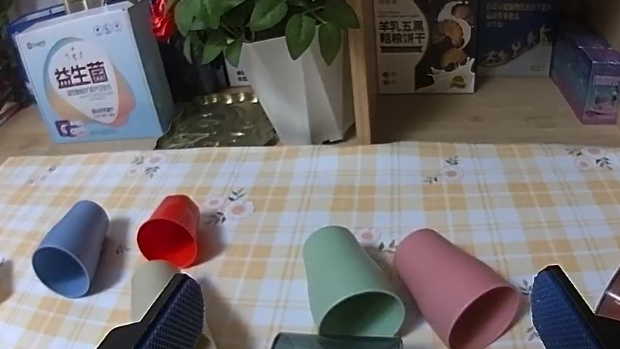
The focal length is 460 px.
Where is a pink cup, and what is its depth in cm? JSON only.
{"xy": [458, 294], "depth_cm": 32.2}
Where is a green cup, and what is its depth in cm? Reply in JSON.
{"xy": [352, 274], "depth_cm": 34.3}
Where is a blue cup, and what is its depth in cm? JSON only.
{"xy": [61, 268], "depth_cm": 41.9}
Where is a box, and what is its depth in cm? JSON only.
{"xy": [520, 1], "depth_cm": 75.2}
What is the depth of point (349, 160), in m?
0.588
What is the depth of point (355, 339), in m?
0.301
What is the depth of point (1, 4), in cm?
84.4
